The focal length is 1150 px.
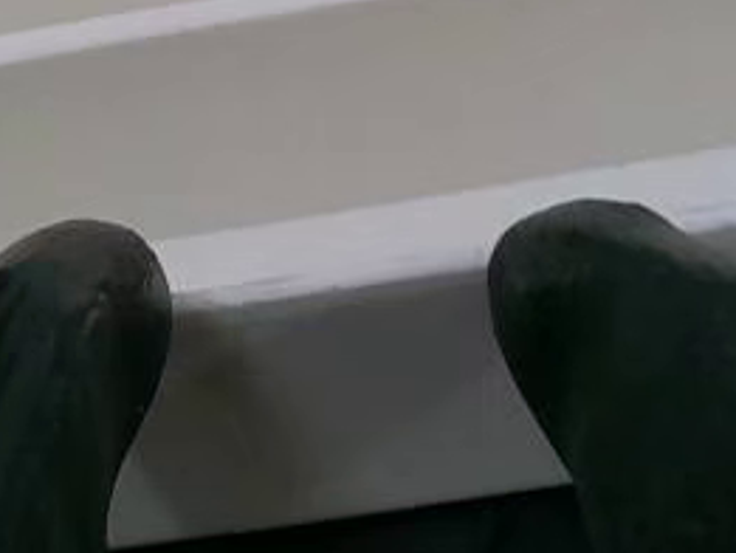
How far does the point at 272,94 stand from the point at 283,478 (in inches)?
1.52

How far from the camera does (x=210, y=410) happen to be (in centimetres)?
11.1

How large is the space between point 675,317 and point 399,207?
0.04 m

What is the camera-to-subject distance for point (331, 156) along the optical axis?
0.368 ft

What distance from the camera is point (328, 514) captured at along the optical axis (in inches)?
4.80

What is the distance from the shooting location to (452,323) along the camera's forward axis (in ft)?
0.35

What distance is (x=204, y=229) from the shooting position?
115 mm

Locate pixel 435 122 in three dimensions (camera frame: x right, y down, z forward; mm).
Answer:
(6, -15, 112)

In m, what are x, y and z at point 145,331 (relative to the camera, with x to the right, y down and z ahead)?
(-0.018, 0.004, 0.093)

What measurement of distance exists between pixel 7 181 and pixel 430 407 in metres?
0.05

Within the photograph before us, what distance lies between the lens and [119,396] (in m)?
0.09

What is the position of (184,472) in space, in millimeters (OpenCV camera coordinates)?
(-18, 19, 114)

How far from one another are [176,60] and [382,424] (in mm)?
41

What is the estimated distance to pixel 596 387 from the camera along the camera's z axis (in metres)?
0.09

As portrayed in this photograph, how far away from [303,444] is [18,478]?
0.05 metres

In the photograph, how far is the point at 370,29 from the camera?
105mm

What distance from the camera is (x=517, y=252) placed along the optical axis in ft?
0.32

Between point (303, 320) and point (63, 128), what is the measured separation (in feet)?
0.10
